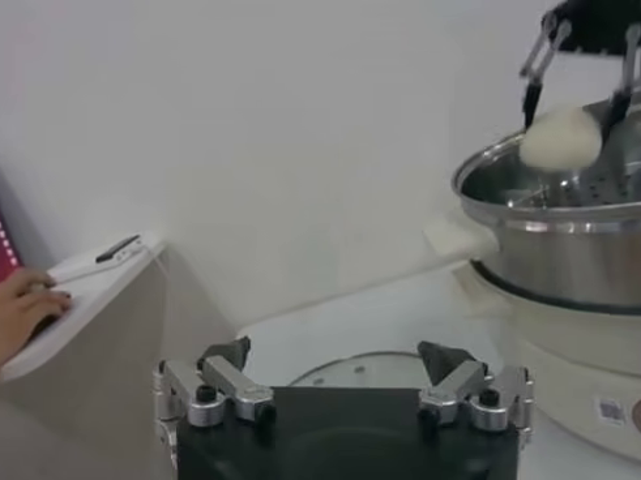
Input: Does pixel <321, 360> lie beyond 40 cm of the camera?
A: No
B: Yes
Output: B
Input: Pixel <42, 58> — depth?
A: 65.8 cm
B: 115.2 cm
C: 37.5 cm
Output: A
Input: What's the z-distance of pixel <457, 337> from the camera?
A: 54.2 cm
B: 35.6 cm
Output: A
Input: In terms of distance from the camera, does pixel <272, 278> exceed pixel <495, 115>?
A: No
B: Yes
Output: B
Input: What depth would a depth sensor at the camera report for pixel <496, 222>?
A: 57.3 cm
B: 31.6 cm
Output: B
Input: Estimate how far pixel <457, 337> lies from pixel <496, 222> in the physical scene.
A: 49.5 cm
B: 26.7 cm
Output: B
